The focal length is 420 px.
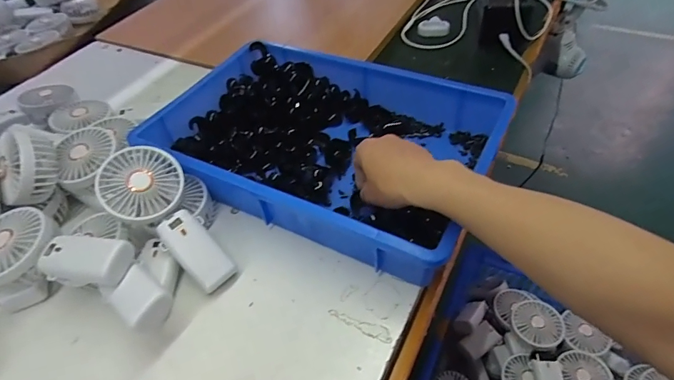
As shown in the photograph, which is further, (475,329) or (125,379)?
(475,329)

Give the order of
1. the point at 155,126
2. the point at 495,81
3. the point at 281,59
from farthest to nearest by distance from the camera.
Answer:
the point at 495,81
the point at 281,59
the point at 155,126

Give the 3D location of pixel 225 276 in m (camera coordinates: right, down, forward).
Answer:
(-0.123, 0.095, 0.460)

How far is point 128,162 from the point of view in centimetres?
47.0

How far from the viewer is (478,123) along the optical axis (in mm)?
585

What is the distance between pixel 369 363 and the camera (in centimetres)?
39.6

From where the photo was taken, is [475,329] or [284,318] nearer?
[284,318]

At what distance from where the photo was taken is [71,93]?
0.73m

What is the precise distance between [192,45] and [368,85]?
0.55 metres

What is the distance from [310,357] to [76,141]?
0.41 metres

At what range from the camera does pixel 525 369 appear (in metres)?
0.74

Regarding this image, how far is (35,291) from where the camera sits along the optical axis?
457mm

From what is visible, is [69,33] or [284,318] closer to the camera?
[284,318]

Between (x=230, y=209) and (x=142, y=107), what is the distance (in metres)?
0.31

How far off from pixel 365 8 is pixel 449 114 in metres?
0.53

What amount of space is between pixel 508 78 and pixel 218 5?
2.648ft

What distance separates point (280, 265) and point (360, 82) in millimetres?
320

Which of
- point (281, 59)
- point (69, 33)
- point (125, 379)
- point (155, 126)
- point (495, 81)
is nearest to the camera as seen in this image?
point (125, 379)

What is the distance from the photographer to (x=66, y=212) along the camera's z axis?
1.837ft

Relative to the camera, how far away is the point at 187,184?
526 millimetres

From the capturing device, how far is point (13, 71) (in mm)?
873

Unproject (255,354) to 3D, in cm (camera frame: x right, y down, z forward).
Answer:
(-8.0, 16.3, 41.3)

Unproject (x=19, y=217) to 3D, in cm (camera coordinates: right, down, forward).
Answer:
(-35.1, 3.0, 46.0)
